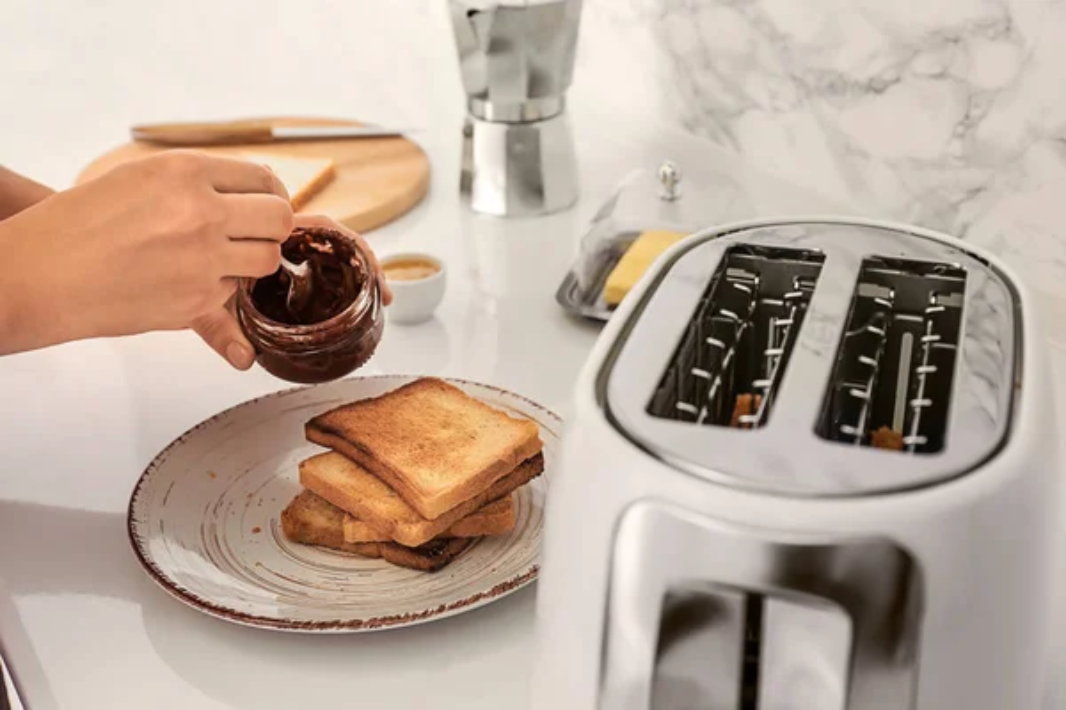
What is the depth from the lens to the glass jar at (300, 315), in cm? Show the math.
Edge pixels: (309, 226), (308, 383)
Actual size across the line of sight ≈ 12.2 cm
Apparent size = sqrt((309 - 308)^2 + (383 - 226)^2) = 157 px
Focal length ≈ 1320 px
Depth = focal length * actual size / apparent size = 1320 * 12.2 / 157 = 102.6 cm
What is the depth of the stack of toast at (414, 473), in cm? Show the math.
Edge pixels: (298, 472), (543, 472)
Actual size across the line of sight ≈ 16.5 cm
Apparent size = 543 - 298 = 245 px
Depth = focal length * actual size / apparent size = 1320 * 16.5 / 245 = 88.9 cm
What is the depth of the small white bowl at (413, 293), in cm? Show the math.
Edge pixels: (413, 252), (413, 325)
Actual size across the line of sight ≈ 6.7 cm
Apparent size = 325 - 252 = 73 px
Depth = focal length * actual size / apparent size = 1320 * 6.7 / 73 = 121.2 cm
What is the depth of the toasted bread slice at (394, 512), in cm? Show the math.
Edge pixels: (298, 469), (543, 471)
Actual size across the line of sight ≈ 16.3 cm
Apparent size = sqrt((543 - 298)^2 + (471 - 469)^2) = 245 px
Depth = focal length * actual size / apparent size = 1320 * 16.3 / 245 = 87.8 cm
